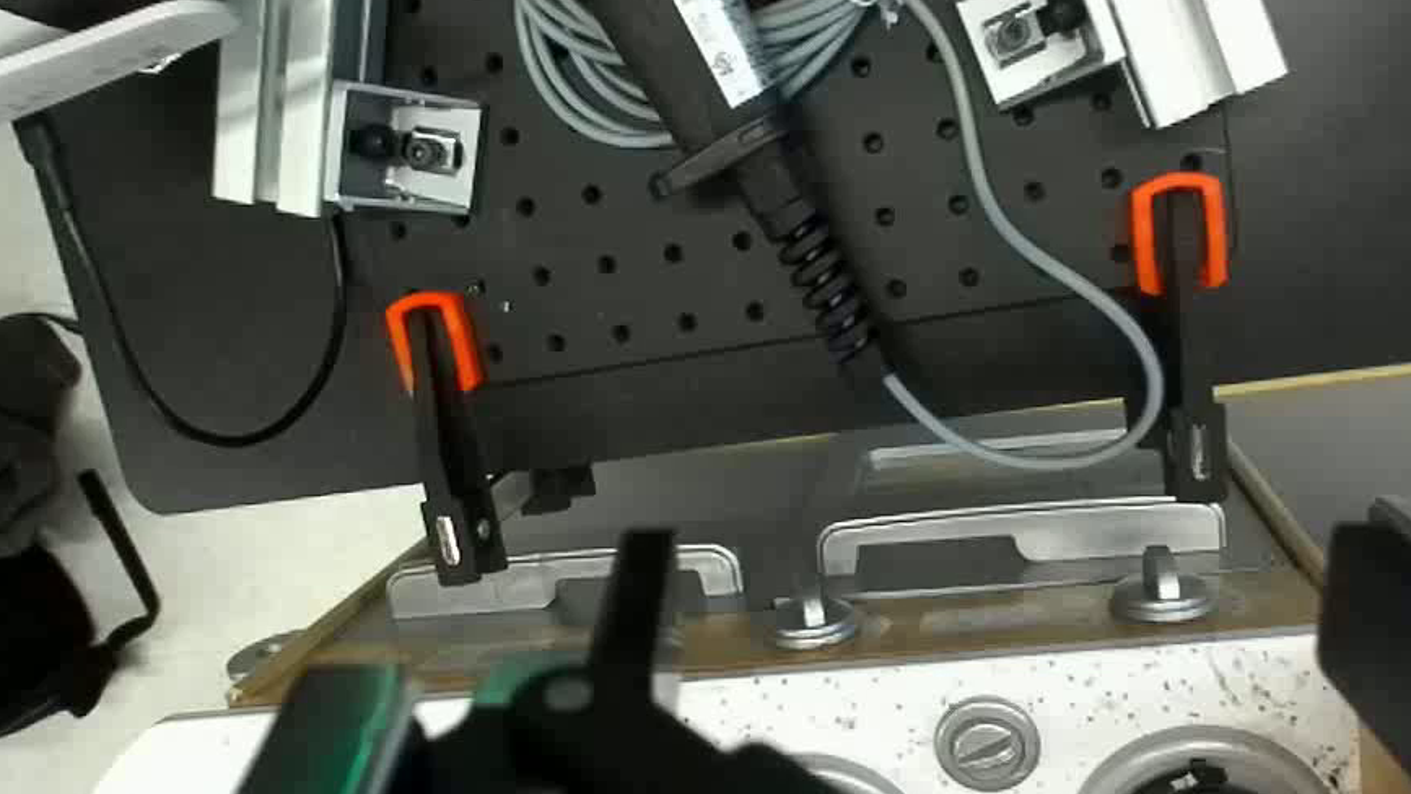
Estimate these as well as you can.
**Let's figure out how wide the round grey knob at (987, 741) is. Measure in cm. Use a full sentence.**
The physical width of the round grey knob at (987, 741) comes out to 5 centimetres.

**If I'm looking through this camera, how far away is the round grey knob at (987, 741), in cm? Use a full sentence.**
Seen from the camera, the round grey knob at (987, 741) lies at a depth of 61 centimetres.

